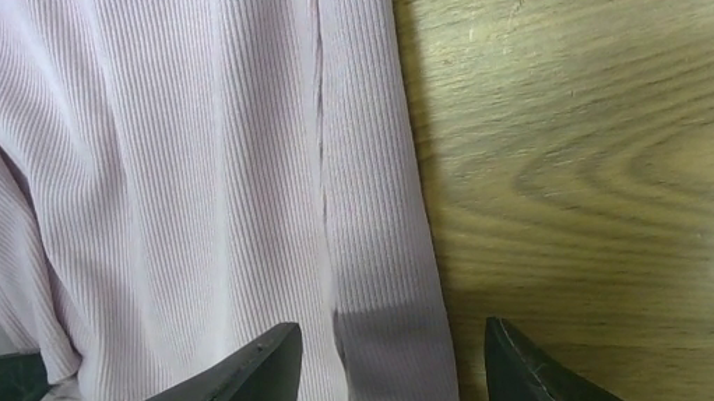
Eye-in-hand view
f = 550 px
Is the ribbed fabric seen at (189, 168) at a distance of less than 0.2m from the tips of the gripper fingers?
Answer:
yes
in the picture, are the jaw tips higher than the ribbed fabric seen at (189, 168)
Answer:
no
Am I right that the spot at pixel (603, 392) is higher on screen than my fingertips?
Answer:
no
